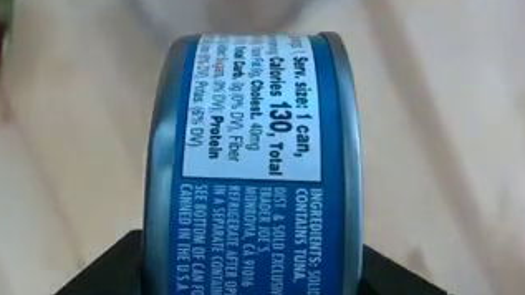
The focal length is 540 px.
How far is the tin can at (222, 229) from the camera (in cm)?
8.2
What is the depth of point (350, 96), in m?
0.088
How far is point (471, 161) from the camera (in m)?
0.322
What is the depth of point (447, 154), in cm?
32.0
